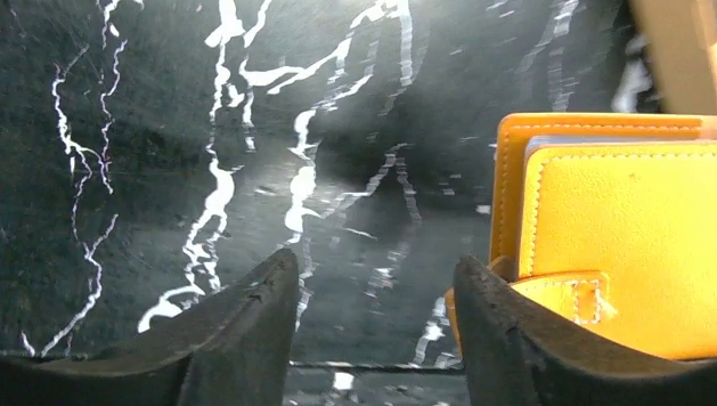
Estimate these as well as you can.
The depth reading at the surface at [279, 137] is 19.9 cm.
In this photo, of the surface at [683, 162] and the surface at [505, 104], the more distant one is the surface at [505, 104].
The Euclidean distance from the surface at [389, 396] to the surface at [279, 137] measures 16.4 cm.
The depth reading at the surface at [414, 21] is 20.2 cm.
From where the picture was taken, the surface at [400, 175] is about 22.6 cm away.
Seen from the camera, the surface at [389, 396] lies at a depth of 27.7 cm.
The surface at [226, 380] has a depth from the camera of 8.4 cm.
